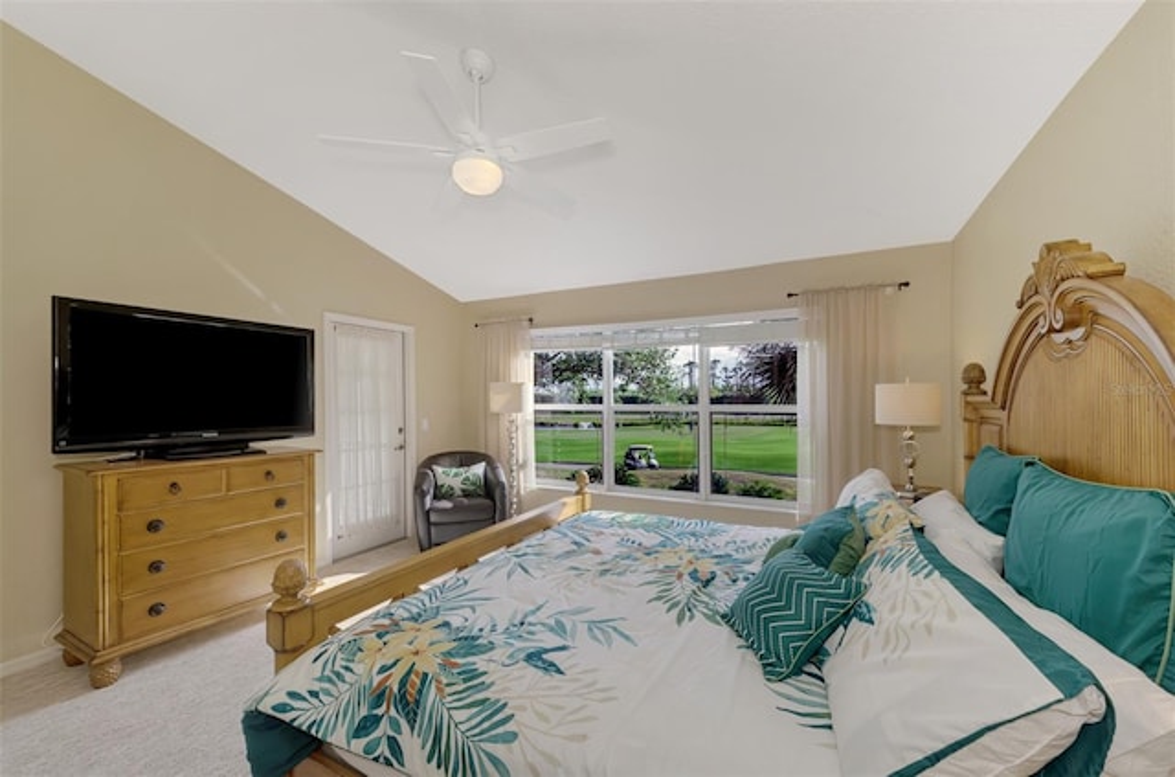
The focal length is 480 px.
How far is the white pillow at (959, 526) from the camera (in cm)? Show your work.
Edges: (917, 500), (1002, 571)
True size ≈ 37.4 cm
Size in pixels = √((1002 - 917)² + (571 - 500)²) = 111 px
Depth = focal length × true size / size in pixels = 480 × 37.4 / 111 = 161.7 cm
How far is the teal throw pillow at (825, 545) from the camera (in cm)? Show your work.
Edges: (851, 505), (820, 567)
True size ≈ 23.4 cm
Size in pixels = √((851 - 820)² + (567 - 505)²) = 69 px
Depth = focal length × true size / size in pixels = 480 × 23.4 / 69 = 162.8 cm
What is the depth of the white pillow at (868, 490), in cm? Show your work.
Edges: (834, 504), (893, 487)
True size ≈ 27.6 cm
Size in pixels = √((893 - 834)² + (504 - 487)²) = 61 px
Depth = focal length × true size / size in pixels = 480 × 27.6 / 61 = 217.2 cm
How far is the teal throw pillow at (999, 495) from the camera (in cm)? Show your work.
Edges: (1030, 455), (997, 535)
True size ≈ 30.1 cm
Size in pixels = √((1030 - 997)² + (535 - 455)²) = 87 px
Depth = focal length × true size / size in pixels = 480 × 30.1 / 87 = 166.1 cm
